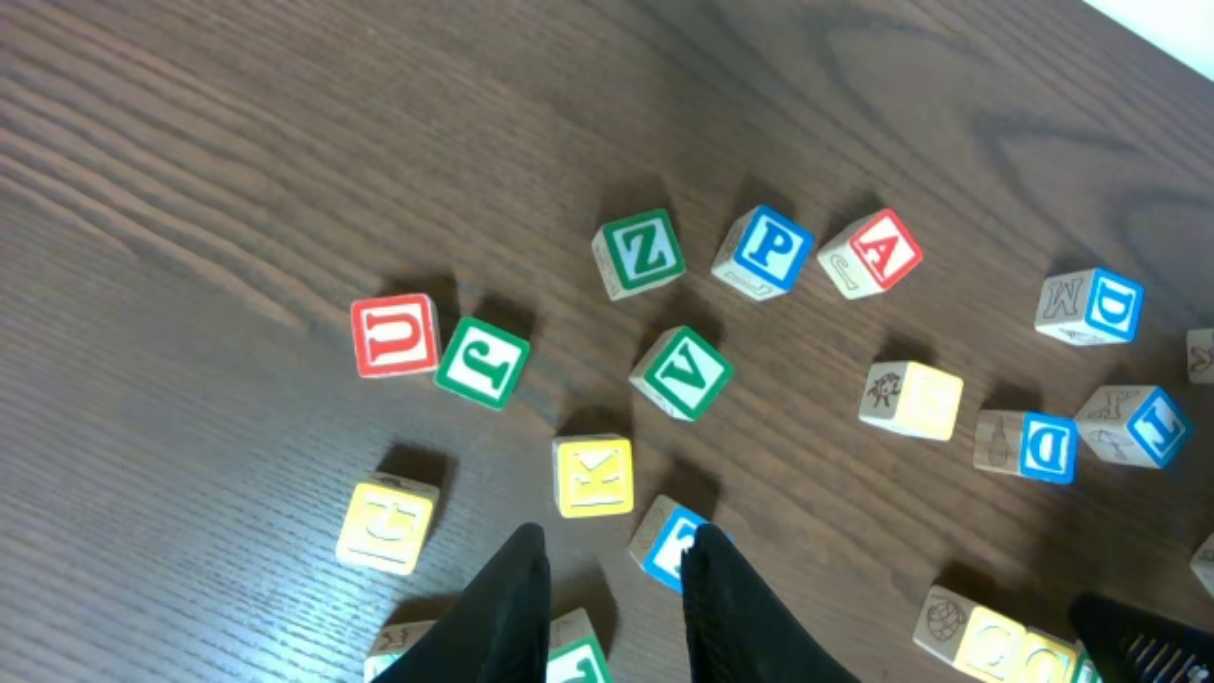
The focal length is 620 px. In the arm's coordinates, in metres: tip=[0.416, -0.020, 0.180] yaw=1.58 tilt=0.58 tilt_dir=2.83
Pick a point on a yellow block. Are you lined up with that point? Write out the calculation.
Yellow block: at (592, 463)
Spot straight below the gripper: (524, 455)
Offset right in the picture ≈ 0.026 m
Offset up in the picture ≈ 0.000 m
Picture right, in the arm's axes = (cos(yaw), sin(yaw)) = (cos(1.58), sin(1.58)) = (-0.009, 1.000)
Picture up, in the arm's axes = (-sin(yaw), cos(yaw)) = (-1.000, -0.009)
Move = offset right · picture right + offset up · picture up = 0.026 · (-0.009, 1.000) + 0.000 · (-1.000, -0.009) = (0.000, 0.026) m
Goal = tip + move = (0.416, -0.020) + (0.000, 0.026) = (0.416, 0.006) m
Distance to move = √(0.000² + 0.026²) = 0.026 m
Lined up (within 0.02 m)? 0.026 ≥ 0.02, so no
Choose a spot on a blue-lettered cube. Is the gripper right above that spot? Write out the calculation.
Blue-lettered cube: at (1089, 306)
Spot straight below the gripper: (524, 455)
Offset right in the picture ≈ 0.272 m
Offset up in the picture ≈ 0.073 m
Picture right, in the arm's axes = (cos(yaw), sin(yaw)) = (cos(1.58), sin(1.58)) = (-0.009, 1.000)
Picture up, in the arm's axes = (-sin(yaw), cos(yaw)) = (-1.000, -0.009)
Move = offset right · picture right + offset up · picture up = 0.272 · (-0.009, 1.000) + 0.073 · (-1.000, -0.009) = (-0.075, 0.271) m
Goal = tip + move = (0.416, -0.020) + (-0.075, 0.271) = (0.341, 0.251) m
Distance to move = √((-0.075)² + 0.271²) = 0.281 m
Lined up (within 0.02 m)? 0.281 ≥ 0.02, so no
